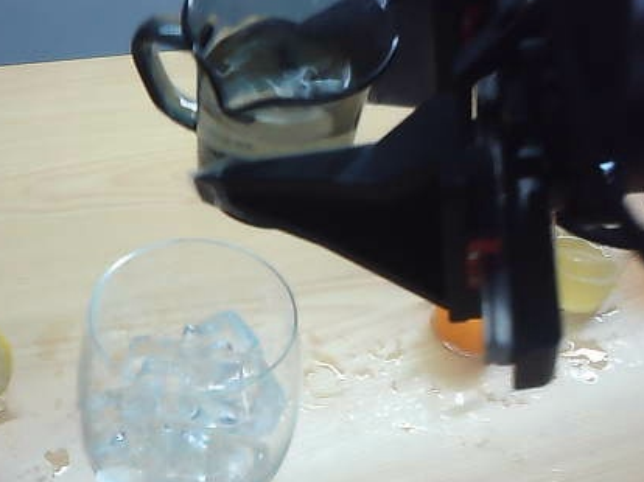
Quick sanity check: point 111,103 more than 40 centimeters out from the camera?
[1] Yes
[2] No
1
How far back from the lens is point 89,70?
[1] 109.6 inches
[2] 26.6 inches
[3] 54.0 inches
2
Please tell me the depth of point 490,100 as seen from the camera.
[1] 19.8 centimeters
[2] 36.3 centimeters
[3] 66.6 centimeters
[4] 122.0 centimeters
1
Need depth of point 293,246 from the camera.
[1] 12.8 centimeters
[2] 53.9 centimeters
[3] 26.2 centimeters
2
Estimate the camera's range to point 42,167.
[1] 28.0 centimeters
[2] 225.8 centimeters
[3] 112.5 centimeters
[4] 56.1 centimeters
4
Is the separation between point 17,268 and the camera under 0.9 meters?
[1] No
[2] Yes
2
